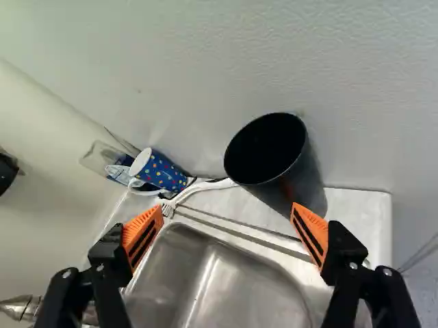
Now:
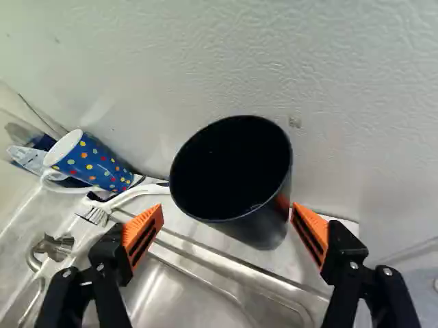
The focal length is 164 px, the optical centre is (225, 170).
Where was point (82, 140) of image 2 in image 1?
[152, 155]
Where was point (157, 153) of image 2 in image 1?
[204, 156]
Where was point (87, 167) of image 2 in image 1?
[157, 174]
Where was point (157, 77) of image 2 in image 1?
[201, 103]
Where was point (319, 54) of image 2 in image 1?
[299, 70]
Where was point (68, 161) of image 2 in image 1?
[145, 171]
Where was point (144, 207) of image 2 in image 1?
[198, 201]
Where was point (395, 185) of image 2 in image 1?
[402, 149]
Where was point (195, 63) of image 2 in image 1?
[224, 90]
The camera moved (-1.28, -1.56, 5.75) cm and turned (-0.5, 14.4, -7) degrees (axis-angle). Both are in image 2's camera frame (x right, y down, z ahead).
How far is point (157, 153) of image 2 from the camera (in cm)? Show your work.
Match in image 1: (204, 156)
Lens distortion: small
Without the rotation = (204, 156) rotated by (0.5, -14.4, 7) degrees = (162, 148)
Shift in x = 162 − 157 = 5 px, too small to triangulate
Depth ≈ 27.3 cm
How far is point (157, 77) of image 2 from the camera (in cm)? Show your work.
Match in image 1: (201, 103)
Lens distortion: small
Without the rotation = (201, 103) rotated by (0.5, -14.4, 7) degrees = (166, 92)
Shift in y = 92 − 77 = 15 px
Pixels from centre = 92 − 170 = -78 px
Depth = (focal length × move down − pixels from centre × move ahead) / shift = (164 × (-1.56) − (-78) × 5.75) / 15 = (-255.84 − (-448.5)) / 15 = 192.66 / 15 = 12.8 cm
